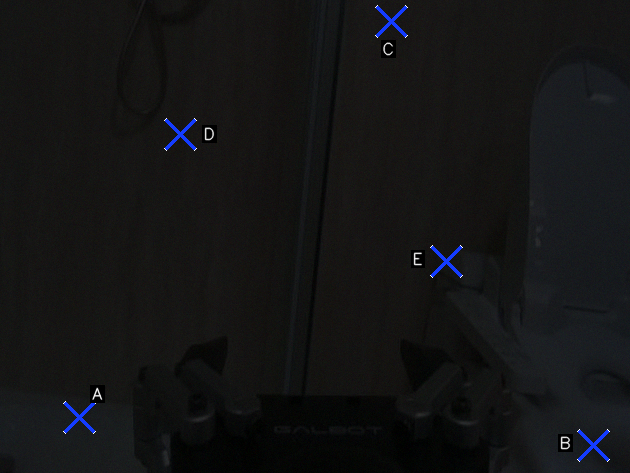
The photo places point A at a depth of 100.5 cm.
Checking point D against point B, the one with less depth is point B.
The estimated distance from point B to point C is 86.0 cm.
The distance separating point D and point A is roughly 61.5 cm.
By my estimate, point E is 108.4 cm from the camera.
